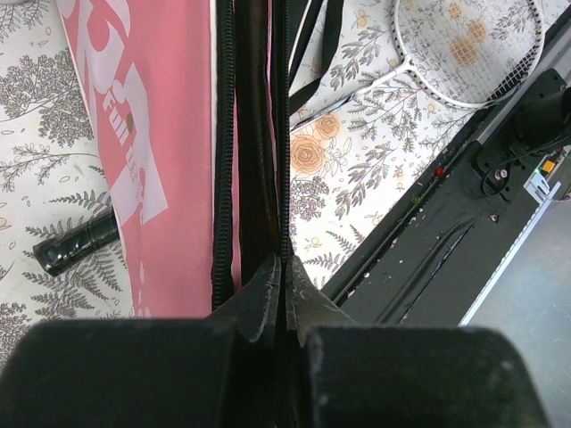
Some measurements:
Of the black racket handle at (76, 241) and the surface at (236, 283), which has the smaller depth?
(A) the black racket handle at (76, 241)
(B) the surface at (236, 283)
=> B
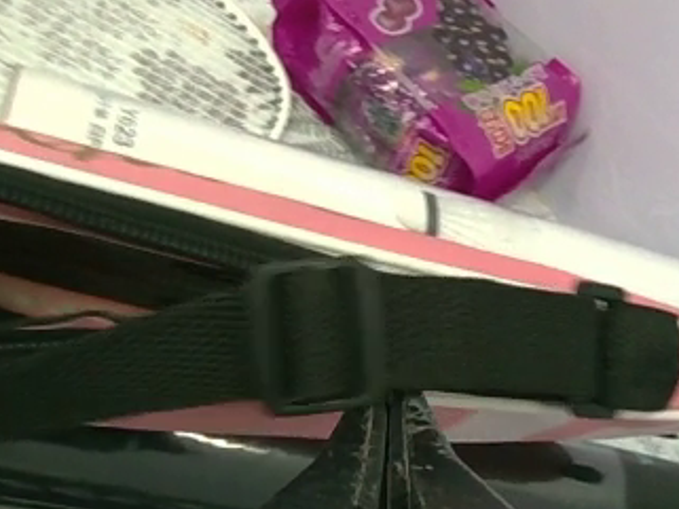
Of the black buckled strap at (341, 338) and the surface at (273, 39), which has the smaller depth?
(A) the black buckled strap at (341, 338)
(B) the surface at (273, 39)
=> A
